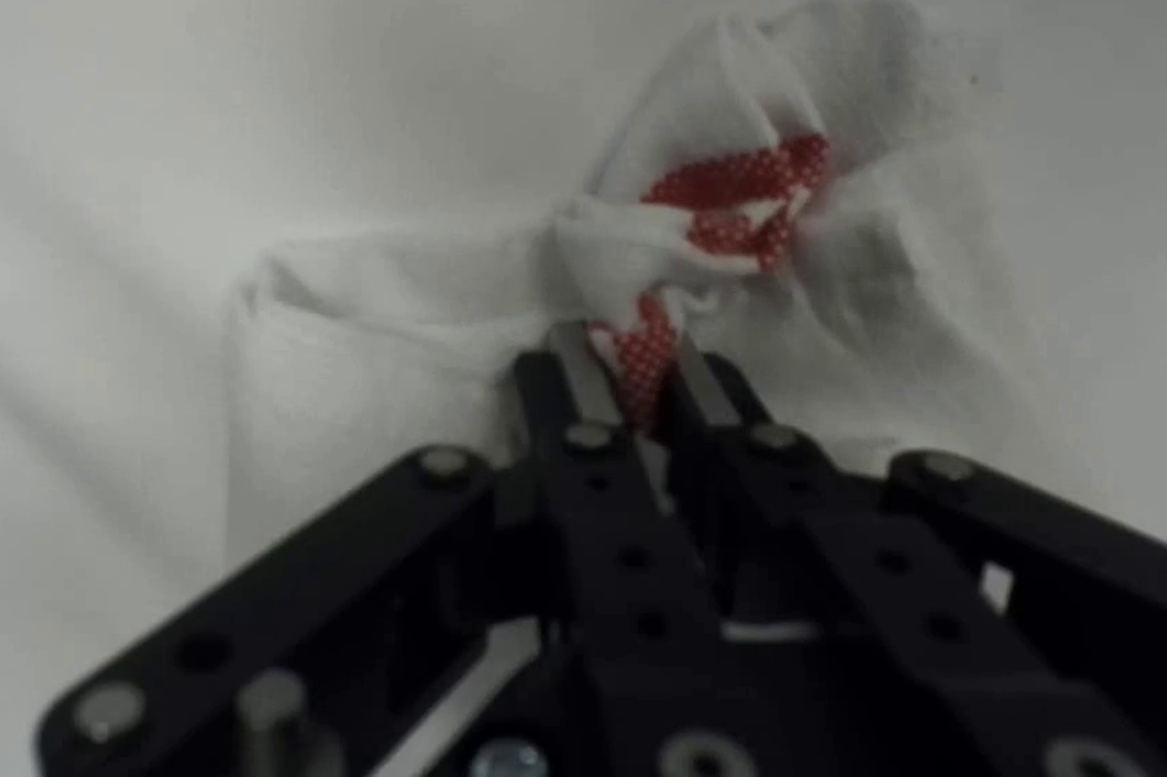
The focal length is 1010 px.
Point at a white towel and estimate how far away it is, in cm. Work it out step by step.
Location: (775, 233)
Endpoints: (235, 318), (988, 218)
Size in the image = sqrt((988 - 235)^2 + (318 - 218)^2) = 760 px
Actual size ≈ 13.2 cm
Distance from the camera = focal length * actual size / size in the image = 1010 * 13.2 / 760 = 17.5 cm
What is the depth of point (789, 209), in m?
0.17
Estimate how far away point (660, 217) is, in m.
0.17
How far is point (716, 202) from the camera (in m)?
0.17
